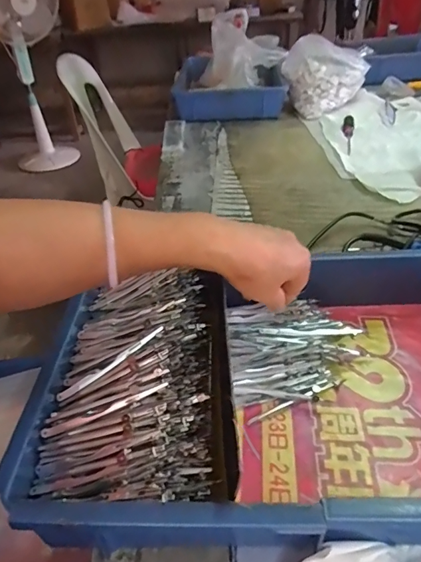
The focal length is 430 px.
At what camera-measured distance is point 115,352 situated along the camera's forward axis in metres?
0.38

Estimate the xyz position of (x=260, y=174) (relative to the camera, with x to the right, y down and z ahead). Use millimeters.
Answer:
(97, -206, 831)

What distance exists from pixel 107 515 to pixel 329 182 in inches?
26.79

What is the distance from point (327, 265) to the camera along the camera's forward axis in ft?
1.57

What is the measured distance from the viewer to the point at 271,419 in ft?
1.29

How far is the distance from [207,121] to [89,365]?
2.934 ft

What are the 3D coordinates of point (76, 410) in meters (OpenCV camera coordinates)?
(-0.105, 0.102, 0.339)

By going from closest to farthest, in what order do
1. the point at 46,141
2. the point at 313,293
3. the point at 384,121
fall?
the point at 313,293 < the point at 384,121 < the point at 46,141

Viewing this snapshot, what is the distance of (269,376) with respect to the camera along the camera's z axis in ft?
1.39

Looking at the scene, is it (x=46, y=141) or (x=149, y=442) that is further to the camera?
(x=46, y=141)

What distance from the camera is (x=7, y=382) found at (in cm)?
61.0

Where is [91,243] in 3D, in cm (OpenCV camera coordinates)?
(-7.9, -2.5, 28.4)

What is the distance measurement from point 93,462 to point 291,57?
3.636ft

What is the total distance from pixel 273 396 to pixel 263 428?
34 mm

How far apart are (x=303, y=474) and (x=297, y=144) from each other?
2.467ft

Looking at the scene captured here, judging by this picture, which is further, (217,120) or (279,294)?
(217,120)

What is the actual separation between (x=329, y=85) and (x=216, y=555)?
3.477ft

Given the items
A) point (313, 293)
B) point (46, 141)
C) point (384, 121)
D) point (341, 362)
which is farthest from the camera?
point (46, 141)

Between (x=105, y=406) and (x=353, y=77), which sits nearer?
(x=105, y=406)

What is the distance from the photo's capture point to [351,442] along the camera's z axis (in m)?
0.37

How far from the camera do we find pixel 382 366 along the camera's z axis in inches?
17.21

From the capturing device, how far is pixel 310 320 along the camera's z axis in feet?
1.50

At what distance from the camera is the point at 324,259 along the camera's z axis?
0.47 metres
